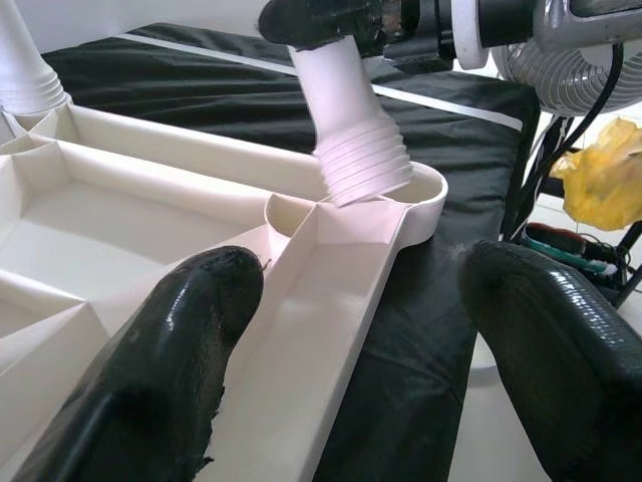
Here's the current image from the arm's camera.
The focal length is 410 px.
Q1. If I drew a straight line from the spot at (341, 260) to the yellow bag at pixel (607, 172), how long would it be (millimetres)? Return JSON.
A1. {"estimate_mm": 949}

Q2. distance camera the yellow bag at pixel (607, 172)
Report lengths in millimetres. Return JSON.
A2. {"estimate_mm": 933}

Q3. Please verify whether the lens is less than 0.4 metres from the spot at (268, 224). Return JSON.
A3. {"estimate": true}

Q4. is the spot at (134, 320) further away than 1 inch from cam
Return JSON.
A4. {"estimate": true}

